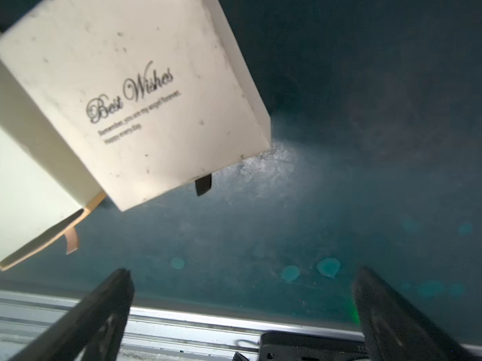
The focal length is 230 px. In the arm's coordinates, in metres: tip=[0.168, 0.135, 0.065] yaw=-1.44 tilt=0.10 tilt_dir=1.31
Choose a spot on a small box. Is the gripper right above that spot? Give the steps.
Small box: at (131, 94)
Where the gripper would land: (243, 198)
Offset right in the picture ≈ -0.037 m
Offset up in the picture ≈ 0.070 m
Picture right, in the arm's axes = (cos(yaw), sin(yaw)) = (cos(-1.44), sin(-1.44)) = (0.130, -0.991)
Picture up, in the arm's axes = (-sin(yaw), cos(yaw)) = (0.991, 0.130)
Move = offset right × picture right + offset up × picture up = -0.037 × (0.130, -0.991) + 0.070 × (0.991, 0.130) = (0.065, 0.046) m
Target = tip + move = (0.168, 0.135) + (0.065, 0.046) = (0.233, 0.181) m
Distance to move = √(0.065² + 0.046²) = 0.080 m
Lined up (within 0.02 m)? 0.080 ≥ 0.02, so no
